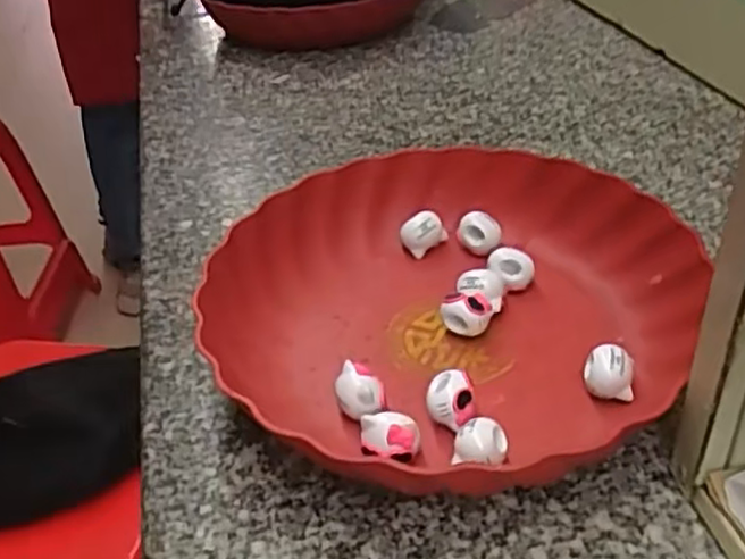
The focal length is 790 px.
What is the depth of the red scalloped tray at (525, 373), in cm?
39.8
